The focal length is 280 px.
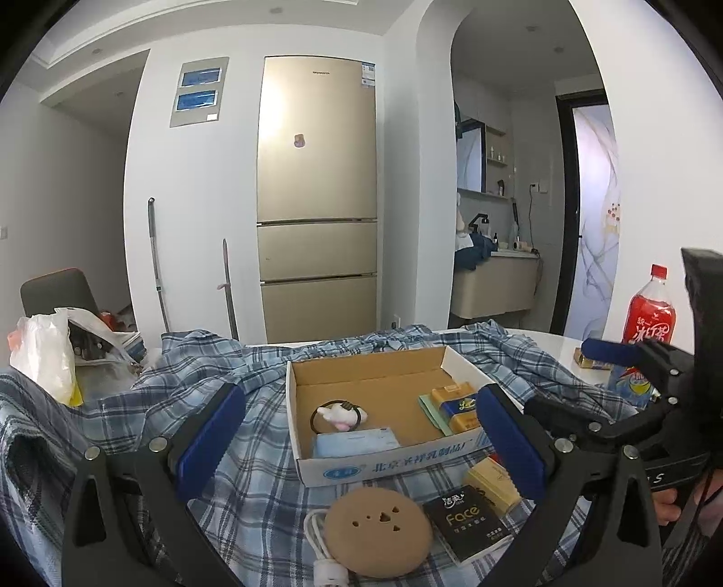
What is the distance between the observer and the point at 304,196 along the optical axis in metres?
1.065

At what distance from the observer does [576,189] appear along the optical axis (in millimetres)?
1416

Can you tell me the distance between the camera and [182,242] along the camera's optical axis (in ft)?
4.449

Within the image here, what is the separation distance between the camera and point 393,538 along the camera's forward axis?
14.1cm

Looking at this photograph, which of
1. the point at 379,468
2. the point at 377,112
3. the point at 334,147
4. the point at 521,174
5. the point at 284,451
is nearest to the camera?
the point at 379,468

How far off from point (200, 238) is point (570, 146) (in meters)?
2.586

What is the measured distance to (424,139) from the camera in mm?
1223

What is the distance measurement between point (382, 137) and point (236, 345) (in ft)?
5.457

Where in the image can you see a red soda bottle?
(647, 316)

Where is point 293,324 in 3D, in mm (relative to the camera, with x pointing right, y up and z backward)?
(-300, -90, -1204)

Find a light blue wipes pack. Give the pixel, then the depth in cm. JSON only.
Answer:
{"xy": [357, 440], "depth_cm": 23.1}

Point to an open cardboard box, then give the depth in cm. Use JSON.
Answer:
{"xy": [385, 464], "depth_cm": 21.1}

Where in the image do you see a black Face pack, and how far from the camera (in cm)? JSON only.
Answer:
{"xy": [470, 519], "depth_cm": 14.8}

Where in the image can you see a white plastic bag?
(40,352)

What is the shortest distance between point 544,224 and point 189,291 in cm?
253.5

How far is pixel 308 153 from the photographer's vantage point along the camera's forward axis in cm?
101.6

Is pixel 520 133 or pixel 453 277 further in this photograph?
pixel 520 133

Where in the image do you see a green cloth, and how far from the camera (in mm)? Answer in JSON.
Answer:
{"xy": [432, 408], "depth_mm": 309}

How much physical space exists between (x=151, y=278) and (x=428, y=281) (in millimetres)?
1646

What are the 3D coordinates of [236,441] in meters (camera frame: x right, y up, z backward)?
(-0.134, -0.147, -0.250)

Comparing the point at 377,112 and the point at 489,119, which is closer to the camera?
the point at 377,112

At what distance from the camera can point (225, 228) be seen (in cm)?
142.4

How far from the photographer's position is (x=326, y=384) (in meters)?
0.371
